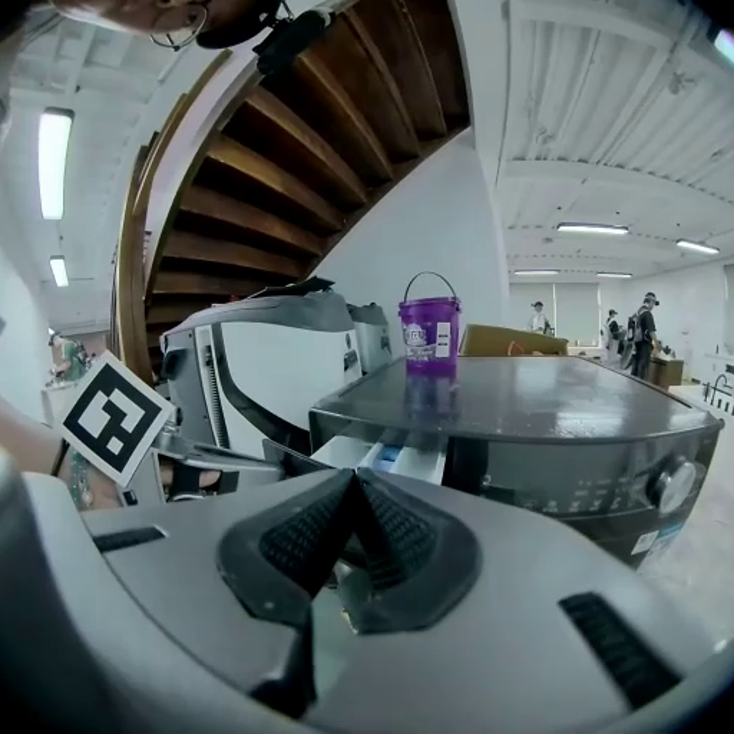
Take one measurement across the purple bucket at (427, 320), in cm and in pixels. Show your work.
Actual span ≈ 13.9 cm
Opposite edges: (402, 322), (458, 322)
Span in pixels = 458 - 402 = 56 px
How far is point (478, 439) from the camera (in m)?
0.204
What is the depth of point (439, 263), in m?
1.483
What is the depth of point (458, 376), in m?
0.443
